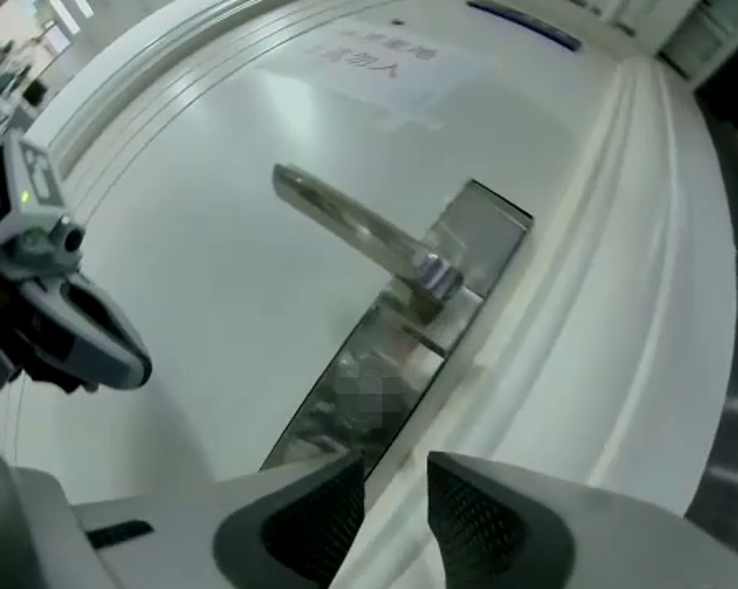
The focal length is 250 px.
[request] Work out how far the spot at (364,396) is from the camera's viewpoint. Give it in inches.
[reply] about 6.1 inches
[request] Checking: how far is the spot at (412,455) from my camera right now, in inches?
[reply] about 5.5 inches
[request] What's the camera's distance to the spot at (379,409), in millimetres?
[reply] about 152 millimetres
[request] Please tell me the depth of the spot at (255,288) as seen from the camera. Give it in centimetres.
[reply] about 20.1 centimetres
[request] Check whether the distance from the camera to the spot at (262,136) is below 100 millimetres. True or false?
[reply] false
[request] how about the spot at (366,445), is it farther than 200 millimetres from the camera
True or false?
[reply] false
